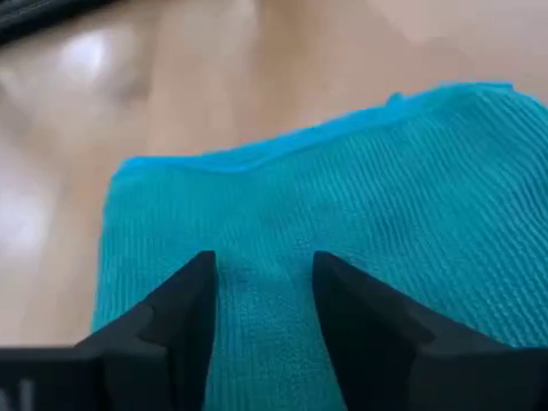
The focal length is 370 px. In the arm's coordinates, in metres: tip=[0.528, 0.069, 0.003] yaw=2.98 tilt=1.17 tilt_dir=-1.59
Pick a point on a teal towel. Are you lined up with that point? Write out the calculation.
Teal towel: at (375, 251)
Spot straight below the gripper: (281, 283)
Error right in the image ≈ 0.028 m
Error up in the image ≈ 0.006 m
Image right, in the arm's axes = (cos(yaw), sin(yaw)) = (cos(2.98), sin(2.98)) = (-0.987, 0.161)
Image up, in the arm's axes = (-sin(yaw), cos(yaw)) = (-0.161, -0.987)
Move = error right × image right + error up × image up = 0.028 × (-0.987, 0.161) + 0.006 × (-0.161, -0.987) = (-0.029, -0.001) m
New position = tip + move = (0.528, 0.069) + (-0.029, -0.001) = (0.499, 0.068) m
Length of the move = √((-0.029)² + (-0.001)²) = 0.029 m
Lined up (within 0.02 m)? 0.029 ≥ 0.02, so no
